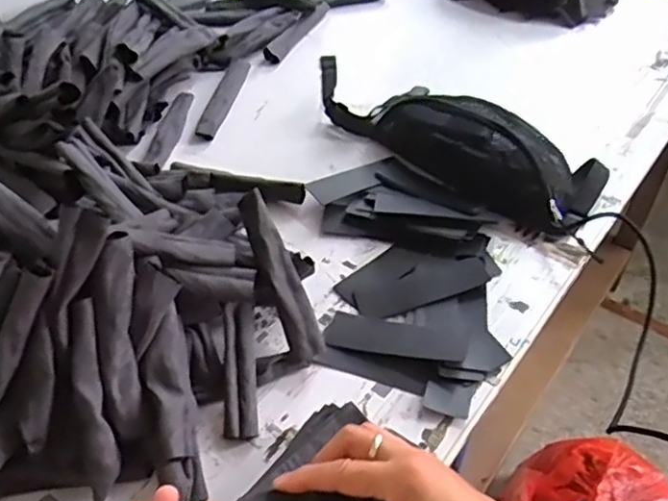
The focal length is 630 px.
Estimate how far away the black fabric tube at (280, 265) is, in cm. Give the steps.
Edge pixels: (246, 193), (311, 361)
True size ≈ 18.7 cm
Size in the image = sqrt((311 - 246)^2 + (361 - 193)^2) = 180 px
Distance from the camera = focal length * true size / size in the image = 630 * 18.7 / 180 = 65.5 cm
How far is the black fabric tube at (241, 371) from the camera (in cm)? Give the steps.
Edge pixels: (241, 302), (241, 440)
True size ≈ 14.0 cm
Size in the image = 440 - 302 = 138 px
Distance from the camera = focal length * true size / size in the image = 630 * 14.0 / 138 = 63.9 cm
